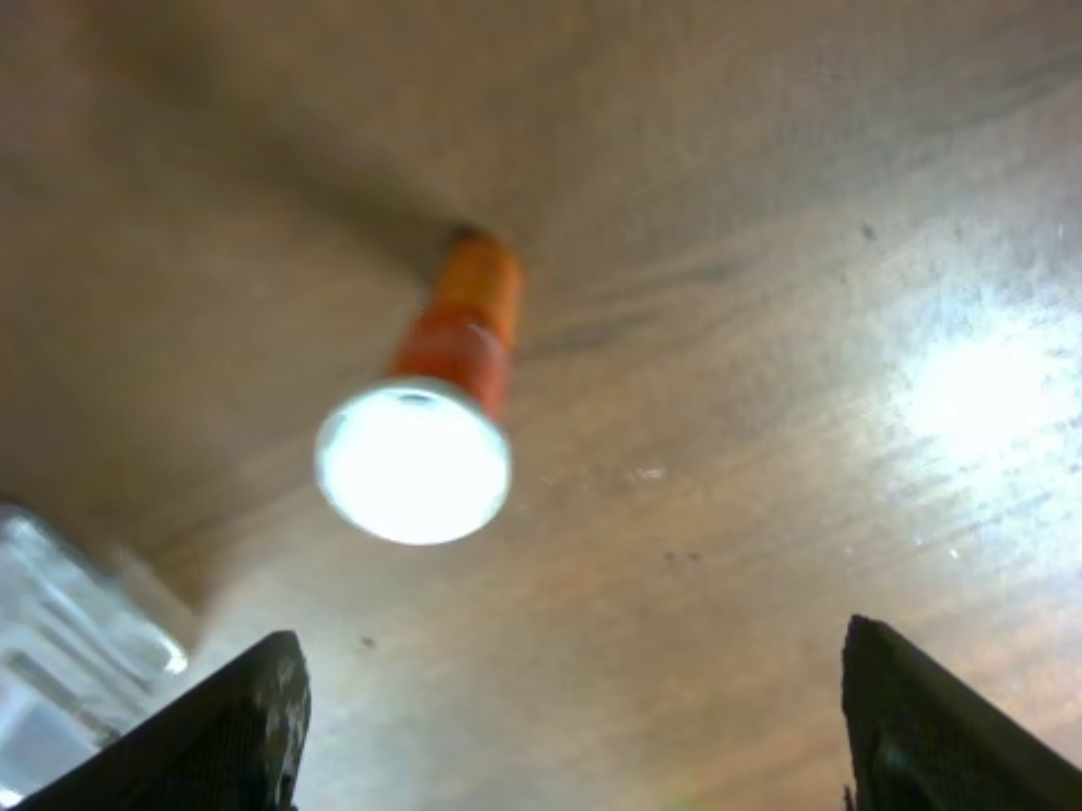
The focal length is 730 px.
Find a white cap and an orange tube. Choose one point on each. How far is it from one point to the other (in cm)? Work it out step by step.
White cap: at (413, 460), depth ≈ 13.7 cm
Orange tube: at (458, 323), depth ≈ 18.5 cm
Offset in the image plane ≈ 3.1 cm
Depth offset = 18.5 - 13.7 = 4.8 cm
Straight-line distance = sqrt(offset in the image plane^2 + depth offset^2) = sqrt(3.1^2 + 4.8^2) = 5.7 cm
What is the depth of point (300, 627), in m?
0.33
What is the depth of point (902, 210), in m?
0.25
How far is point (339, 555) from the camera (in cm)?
31.6
